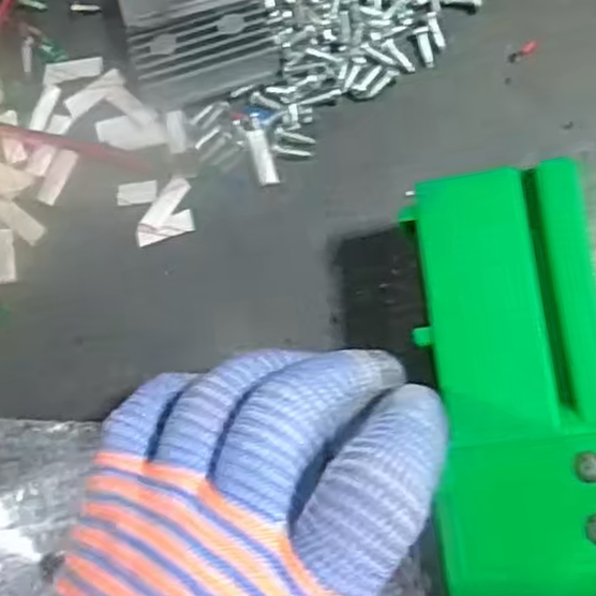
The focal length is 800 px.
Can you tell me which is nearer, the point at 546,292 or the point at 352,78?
the point at 546,292

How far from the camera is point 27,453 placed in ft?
0.817

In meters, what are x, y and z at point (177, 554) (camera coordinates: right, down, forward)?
(-0.027, 0.058, 0.187)

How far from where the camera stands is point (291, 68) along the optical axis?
10.43 inches

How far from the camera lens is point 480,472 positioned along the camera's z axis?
0.202m

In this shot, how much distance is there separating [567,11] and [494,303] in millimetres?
125

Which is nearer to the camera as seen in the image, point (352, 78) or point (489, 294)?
point (489, 294)

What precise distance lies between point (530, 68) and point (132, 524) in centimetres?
19.2

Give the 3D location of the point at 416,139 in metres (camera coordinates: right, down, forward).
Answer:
(0.040, -0.054, 0.269)

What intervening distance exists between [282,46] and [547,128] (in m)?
0.093

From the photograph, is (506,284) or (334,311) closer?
(506,284)

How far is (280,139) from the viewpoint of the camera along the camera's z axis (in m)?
0.264

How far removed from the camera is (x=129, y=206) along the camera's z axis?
26.5cm

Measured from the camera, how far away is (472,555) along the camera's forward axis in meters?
0.199

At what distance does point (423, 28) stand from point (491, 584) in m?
0.177

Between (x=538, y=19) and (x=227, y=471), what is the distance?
0.186 meters

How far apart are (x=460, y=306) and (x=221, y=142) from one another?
102mm

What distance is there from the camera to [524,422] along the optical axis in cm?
20.3

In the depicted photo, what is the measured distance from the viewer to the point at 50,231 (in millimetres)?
265

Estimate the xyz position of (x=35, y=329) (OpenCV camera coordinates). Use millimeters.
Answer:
(-83, 10, 260)

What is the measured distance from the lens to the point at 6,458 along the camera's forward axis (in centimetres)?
24.9
